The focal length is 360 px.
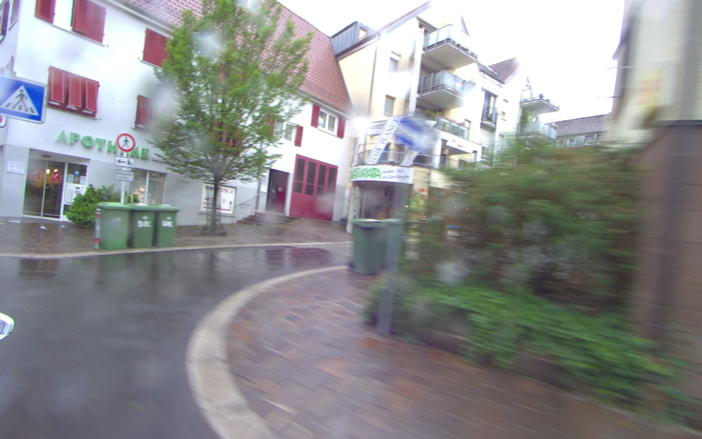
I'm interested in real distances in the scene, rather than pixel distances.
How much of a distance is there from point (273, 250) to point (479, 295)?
7304 millimetres

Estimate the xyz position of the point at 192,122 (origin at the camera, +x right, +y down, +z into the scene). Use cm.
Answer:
(-561, -360, 1264)

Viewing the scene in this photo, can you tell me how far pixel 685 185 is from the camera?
309cm

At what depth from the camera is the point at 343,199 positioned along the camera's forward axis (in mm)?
24145

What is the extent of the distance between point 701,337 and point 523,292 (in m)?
1.55

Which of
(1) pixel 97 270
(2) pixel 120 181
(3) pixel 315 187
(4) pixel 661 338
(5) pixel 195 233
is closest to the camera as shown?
(4) pixel 661 338

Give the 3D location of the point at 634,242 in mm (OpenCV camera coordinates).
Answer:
(3036, 136, 3885)

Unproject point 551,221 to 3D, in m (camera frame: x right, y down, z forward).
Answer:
(2.11, -0.08, 3.84)

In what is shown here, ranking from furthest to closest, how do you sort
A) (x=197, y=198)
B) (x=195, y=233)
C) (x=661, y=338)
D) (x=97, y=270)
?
(x=197, y=198), (x=195, y=233), (x=97, y=270), (x=661, y=338)

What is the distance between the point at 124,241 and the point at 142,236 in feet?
1.42

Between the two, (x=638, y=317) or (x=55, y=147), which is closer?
(x=638, y=317)

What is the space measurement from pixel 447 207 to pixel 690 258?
2.48m

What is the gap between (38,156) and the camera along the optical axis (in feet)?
43.0

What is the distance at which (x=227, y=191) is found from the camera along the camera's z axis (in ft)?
57.5

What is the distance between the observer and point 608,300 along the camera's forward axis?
386 centimetres

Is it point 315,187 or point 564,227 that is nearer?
point 564,227

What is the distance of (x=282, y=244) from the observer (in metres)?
11.8

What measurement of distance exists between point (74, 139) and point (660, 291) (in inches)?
633

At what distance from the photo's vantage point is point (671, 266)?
123 inches

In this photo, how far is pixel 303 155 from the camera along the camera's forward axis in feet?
69.1

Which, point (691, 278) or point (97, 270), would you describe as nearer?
point (691, 278)

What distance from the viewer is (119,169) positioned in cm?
1390

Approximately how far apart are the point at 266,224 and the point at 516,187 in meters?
14.6
